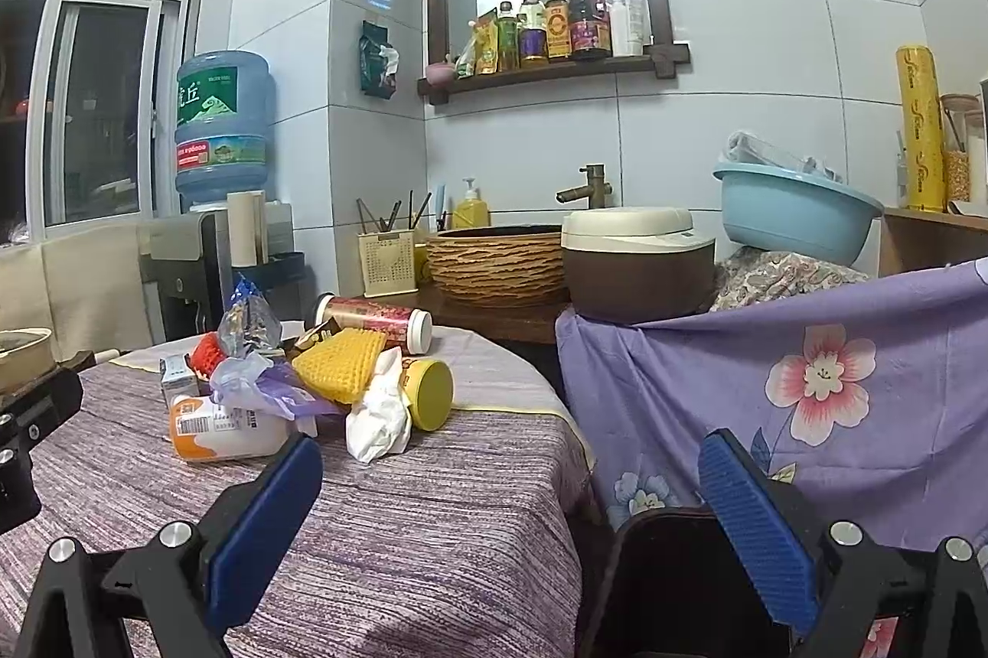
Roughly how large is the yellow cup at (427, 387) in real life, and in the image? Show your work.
Physical span ≈ 7.2 cm
Opposite edges: (427, 356), (427, 431)
Apparent span = 431 − 356 = 75 px
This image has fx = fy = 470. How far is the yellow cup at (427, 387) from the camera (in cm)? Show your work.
Depth = focal length × physical span / apparent span = 470 × 7.2 / 75 = 45.1 cm
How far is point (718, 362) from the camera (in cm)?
63.6
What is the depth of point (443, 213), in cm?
135.7
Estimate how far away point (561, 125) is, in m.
1.197
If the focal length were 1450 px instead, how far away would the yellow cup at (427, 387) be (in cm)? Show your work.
Depth = focal length × physical span / apparent span = 1450 × 7.2 / 75 = 139.2 cm
